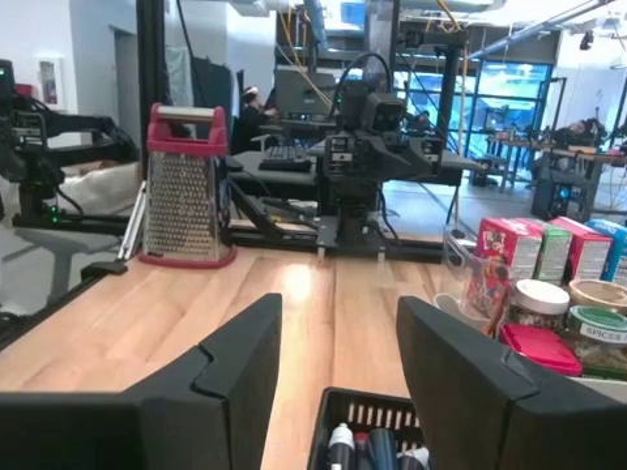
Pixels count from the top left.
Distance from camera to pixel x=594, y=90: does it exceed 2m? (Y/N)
Y
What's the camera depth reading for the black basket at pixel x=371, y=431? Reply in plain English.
It's roughly 0.30m from the lens.
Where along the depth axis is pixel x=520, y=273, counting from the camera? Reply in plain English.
Estimated at 0.54m.
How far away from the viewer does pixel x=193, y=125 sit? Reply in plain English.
Estimated at 0.67m.
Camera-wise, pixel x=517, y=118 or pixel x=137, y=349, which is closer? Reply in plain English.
Pixel x=137, y=349 is nearer the lens.
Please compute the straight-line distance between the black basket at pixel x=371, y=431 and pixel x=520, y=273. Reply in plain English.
Estimated: 0.34m.
